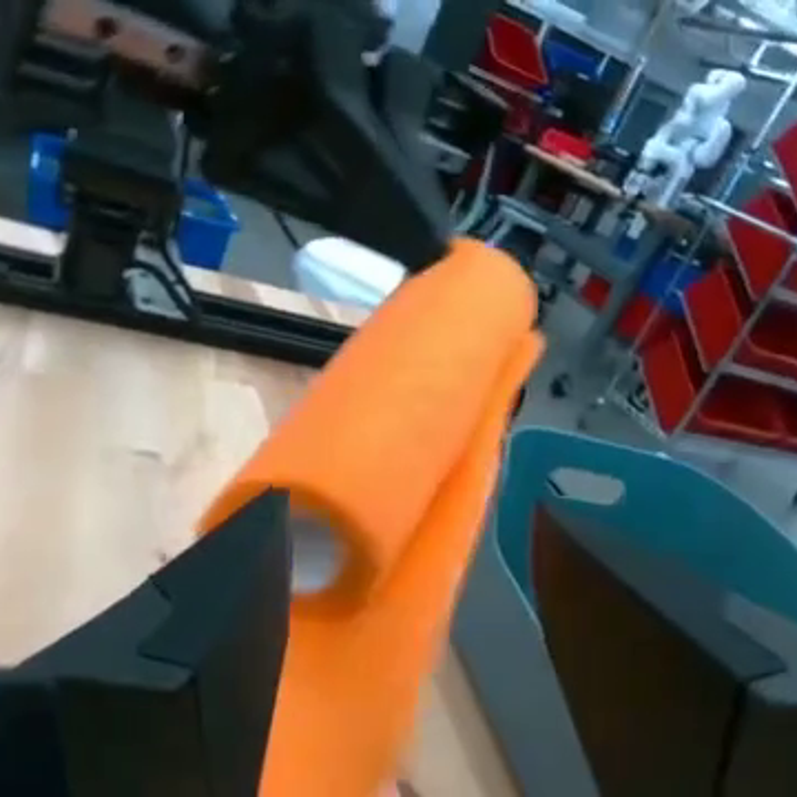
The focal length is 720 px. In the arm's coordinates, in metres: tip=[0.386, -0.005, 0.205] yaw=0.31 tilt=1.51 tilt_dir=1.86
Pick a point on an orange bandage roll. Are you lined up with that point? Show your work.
Orange bandage roll: at (379, 454)
Where the gripper would land if lowered straight down: (334, 700)
Error right in the image ~ -0.005 m, ignoring height (the point only appears right of the landing spot because of the viewpoint)
Error up in the image ~ 0.020 m
Image right, in the arm's axes = (cos(yaw), sin(yaw)) = (cos(0.31), sin(0.31)) = (0.952, 0.305)
Image up, in the arm's axes = (-sin(yaw), cos(yaw)) = (-0.305, 0.952)
Move = error right * image right + error up * image up = -0.005 * (0.952, 0.305) + 0.020 * (-0.305, 0.952) = (-0.011, 0.018) m
Target = tip + move = (0.386, -0.005) + (-0.011, 0.018) = (0.375, 0.013) m
Length of the move = sqrt((-0.011)**2 + 0.018**2) = 0.021 m
Lined up (within 0.02 m)? 0.021 >= 0.02, so no
